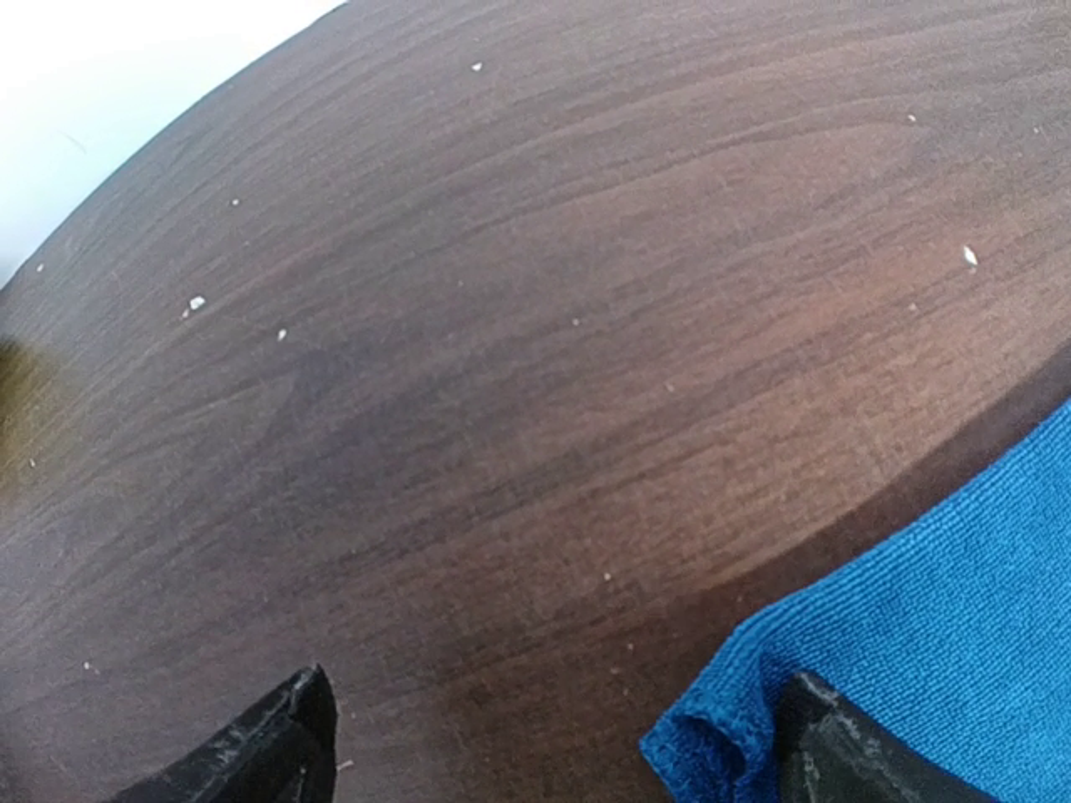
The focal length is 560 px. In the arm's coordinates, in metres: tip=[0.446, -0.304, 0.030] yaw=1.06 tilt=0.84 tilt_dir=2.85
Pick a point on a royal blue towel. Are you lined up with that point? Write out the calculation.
Royal blue towel: at (942, 628)
Where the gripper would land if lowered vertically: (575, 700)
Offset right in the image ≈ 0.077 m
Offset up in the image ≈ 0.009 m
Image right, in the arm's axes = (cos(yaw), sin(yaw)) = (cos(1.06), sin(1.06)) = (0.489, 0.872)
Image up, in the arm's axes = (-sin(yaw), cos(yaw)) = (-0.872, 0.489)
Move = offset right · image right + offset up · image up = 0.077 · (0.489, 0.872) + 0.009 · (-0.872, 0.489) = (0.030, 0.072) m
New position = tip + move = (0.446, -0.304) + (0.030, 0.072) = (0.476, -0.232) m
Distance to move = √(0.030² + 0.072²) = 0.078 m
Lined up (within 0.02 m)? 0.078 ≥ 0.02, so no
